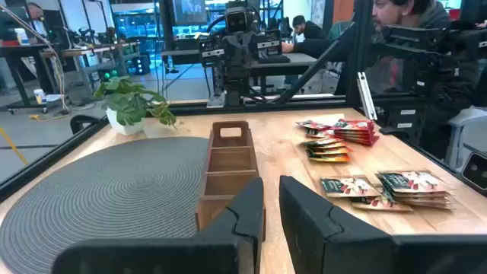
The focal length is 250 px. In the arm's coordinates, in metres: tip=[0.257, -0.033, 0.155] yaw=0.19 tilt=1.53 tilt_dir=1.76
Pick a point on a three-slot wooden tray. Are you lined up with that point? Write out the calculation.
Three-slot wooden tray: at (218, 182)
Going straight down, the gripper lands: below the picture
Error right in the picture ≈ -0.050 m
Error up in the picture ≈ 0.182 m
Picture right, in the arm's axes = (cos(yaw), sin(yaw)) = (cos(0.19), sin(0.19)) = (0.982, 0.189)
Picture up, in the arm's axes = (-sin(yaw), cos(yaw)) = (-0.189, 0.982)
Move = error right × picture right + error up × picture up = -0.050 × (0.982, 0.189) + 0.182 × (-0.189, 0.982) = (-0.083, 0.169) m
New position = tip + move = (0.257, -0.033) + (-0.083, 0.169) = (0.174, 0.136) m
Length of the move = √((-0.083)² + 0.169²) = 0.188 m
Lined up (within 0.02 m)? 0.188 ≥ 0.02, so no
